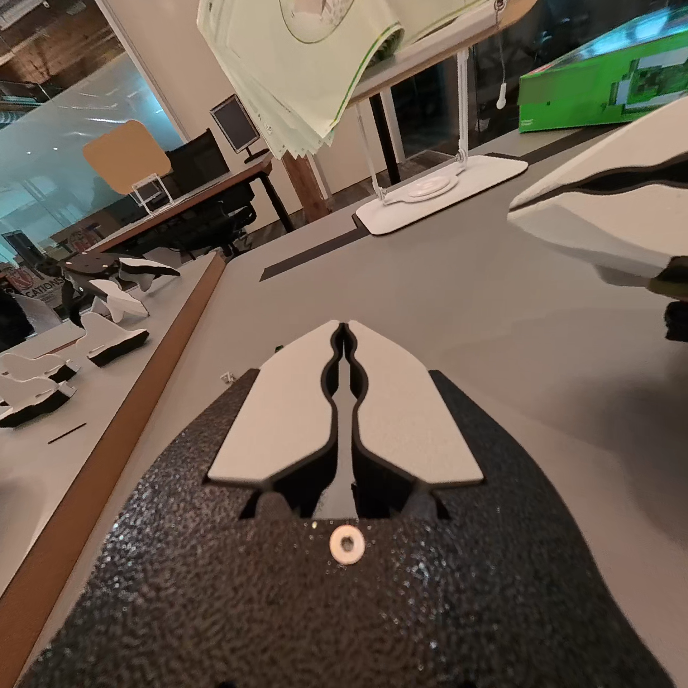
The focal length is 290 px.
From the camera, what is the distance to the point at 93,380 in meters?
0.34

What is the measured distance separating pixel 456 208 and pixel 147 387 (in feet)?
1.40

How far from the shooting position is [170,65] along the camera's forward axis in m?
2.73

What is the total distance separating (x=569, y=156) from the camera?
36.4 cm

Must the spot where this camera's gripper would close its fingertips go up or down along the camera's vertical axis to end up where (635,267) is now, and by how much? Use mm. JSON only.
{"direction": "up", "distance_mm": 17}

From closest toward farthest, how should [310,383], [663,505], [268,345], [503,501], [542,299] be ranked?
[503,501], [310,383], [663,505], [542,299], [268,345]

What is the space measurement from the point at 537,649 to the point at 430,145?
427.4 cm

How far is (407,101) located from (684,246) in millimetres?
4098

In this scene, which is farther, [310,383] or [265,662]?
[310,383]

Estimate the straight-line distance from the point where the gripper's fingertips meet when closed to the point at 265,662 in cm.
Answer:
11.8

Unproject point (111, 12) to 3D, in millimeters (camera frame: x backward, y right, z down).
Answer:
(-2503, -2012, -2872)

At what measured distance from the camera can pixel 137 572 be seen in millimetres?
49

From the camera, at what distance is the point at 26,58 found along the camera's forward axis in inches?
105.45

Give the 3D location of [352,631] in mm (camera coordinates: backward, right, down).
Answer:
(-41, 1, 40)

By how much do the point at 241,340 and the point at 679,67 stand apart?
555 millimetres

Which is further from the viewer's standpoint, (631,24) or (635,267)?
(631,24)

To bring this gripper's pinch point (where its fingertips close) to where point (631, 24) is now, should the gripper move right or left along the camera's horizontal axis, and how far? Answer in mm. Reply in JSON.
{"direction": "right", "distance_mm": 420}

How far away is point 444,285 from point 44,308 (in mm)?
3275

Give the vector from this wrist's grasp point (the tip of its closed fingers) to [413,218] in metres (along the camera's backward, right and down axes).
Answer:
(-0.254, 0.095, -0.165)

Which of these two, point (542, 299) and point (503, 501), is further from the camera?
point (542, 299)

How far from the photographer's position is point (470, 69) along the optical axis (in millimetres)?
2363

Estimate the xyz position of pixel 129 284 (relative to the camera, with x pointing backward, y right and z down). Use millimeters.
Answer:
(-570, -424, -118)

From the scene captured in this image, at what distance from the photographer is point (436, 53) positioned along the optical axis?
0.34 metres

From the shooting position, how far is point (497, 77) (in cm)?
228.3

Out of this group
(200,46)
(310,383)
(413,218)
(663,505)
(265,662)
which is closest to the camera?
(265,662)

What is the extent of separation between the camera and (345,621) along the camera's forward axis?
41mm

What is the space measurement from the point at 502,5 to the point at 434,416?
1.561 feet
